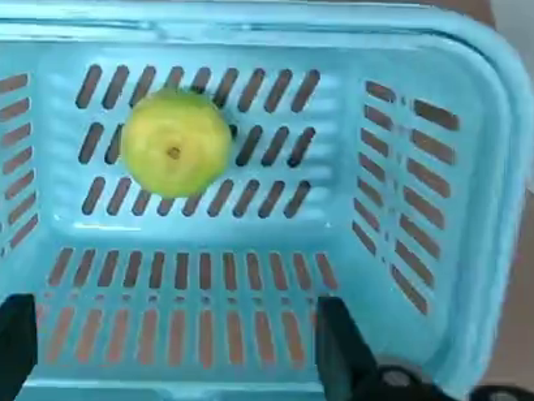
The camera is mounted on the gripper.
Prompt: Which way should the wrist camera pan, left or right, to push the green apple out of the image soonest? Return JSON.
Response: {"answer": "right"}

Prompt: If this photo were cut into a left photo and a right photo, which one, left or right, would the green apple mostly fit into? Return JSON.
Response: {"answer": "left"}

